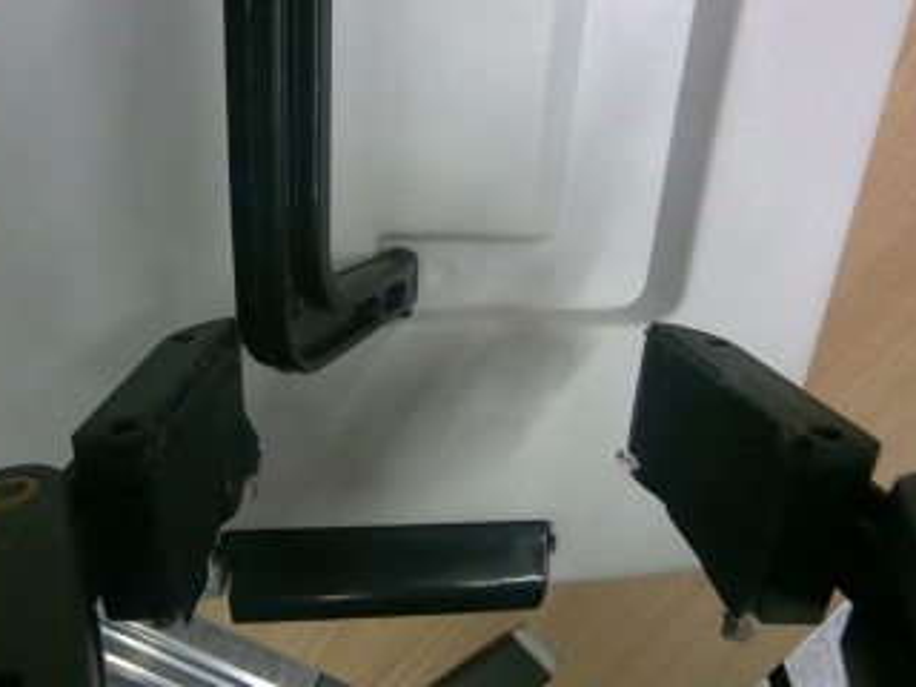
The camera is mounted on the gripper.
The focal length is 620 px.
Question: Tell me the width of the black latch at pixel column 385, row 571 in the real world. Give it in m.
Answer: Roughly 0.02 meters.

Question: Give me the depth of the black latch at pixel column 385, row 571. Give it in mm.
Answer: Roughly 134 millimeters.

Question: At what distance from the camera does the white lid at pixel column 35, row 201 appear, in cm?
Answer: Roughly 11 centimeters.

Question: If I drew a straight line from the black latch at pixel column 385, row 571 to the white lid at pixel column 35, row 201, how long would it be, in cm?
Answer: Roughly 10 centimeters.

